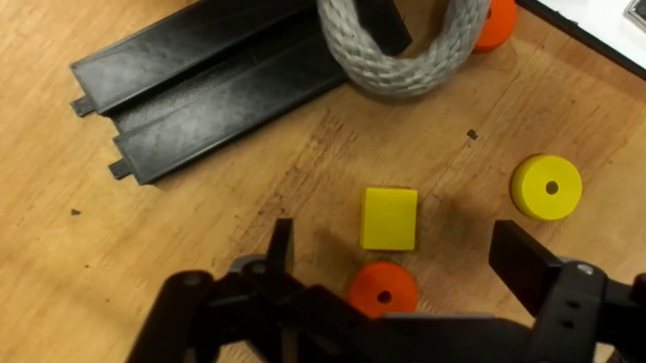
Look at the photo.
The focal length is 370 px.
For a two-finger grasp, how wide is the square yellow block @ [389, 217]? Tell me briefly.

I'd say 28 mm.

